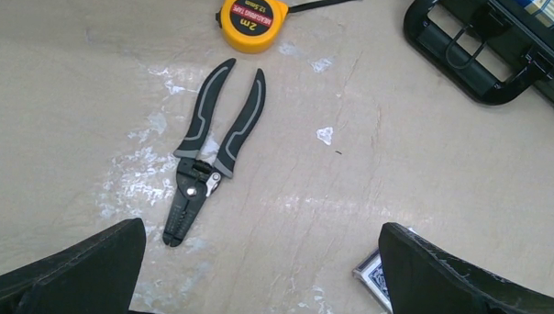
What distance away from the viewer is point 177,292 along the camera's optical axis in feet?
1.117

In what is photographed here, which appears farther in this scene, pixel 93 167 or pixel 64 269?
pixel 93 167

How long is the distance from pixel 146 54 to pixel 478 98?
32.7cm

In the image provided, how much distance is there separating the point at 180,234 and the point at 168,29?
0.624ft

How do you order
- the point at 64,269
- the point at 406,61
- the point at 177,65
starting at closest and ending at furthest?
the point at 64,269 < the point at 177,65 < the point at 406,61

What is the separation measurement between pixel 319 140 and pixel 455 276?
29.1 centimetres

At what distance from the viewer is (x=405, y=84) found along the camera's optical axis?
1.309 ft

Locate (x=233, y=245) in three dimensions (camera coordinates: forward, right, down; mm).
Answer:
(353, -39, 79)

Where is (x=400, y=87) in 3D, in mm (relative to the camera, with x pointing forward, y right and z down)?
(397, 124, -69)

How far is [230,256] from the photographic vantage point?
351mm

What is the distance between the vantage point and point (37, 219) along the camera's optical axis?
334 mm

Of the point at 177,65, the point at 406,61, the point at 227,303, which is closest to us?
the point at 227,303

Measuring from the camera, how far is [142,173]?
13.83 inches

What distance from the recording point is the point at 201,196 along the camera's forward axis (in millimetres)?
347

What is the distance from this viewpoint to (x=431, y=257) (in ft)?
0.334

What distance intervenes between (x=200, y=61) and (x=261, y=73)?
0.194 ft

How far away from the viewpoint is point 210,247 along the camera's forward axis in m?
0.350

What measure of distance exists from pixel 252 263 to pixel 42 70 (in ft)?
0.834

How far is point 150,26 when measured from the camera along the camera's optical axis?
37.3 cm

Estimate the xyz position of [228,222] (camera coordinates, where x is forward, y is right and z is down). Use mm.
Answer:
(355, -43, 59)

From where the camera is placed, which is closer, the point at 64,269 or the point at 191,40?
the point at 64,269

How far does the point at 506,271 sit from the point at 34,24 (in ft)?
1.653

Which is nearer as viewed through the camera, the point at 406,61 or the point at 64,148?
the point at 64,148
